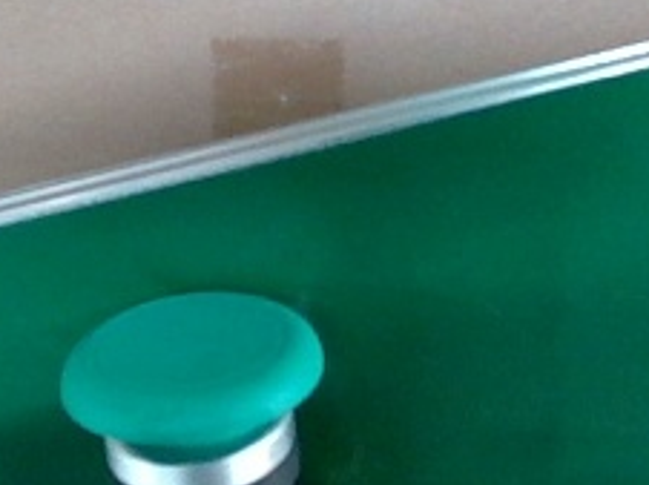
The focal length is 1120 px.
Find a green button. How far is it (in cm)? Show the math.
Position in the image: (188, 374)
Edge pixels: (64, 375), (320, 375)
Span in pixels = 320 - 64 = 256 px
Real span: about 3.8 cm
Distance = focal length * real span / span in pixels = 1120 * 3.8 / 256 = 16.6 cm
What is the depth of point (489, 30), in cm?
24.4
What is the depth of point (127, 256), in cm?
18.4
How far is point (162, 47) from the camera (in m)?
0.248
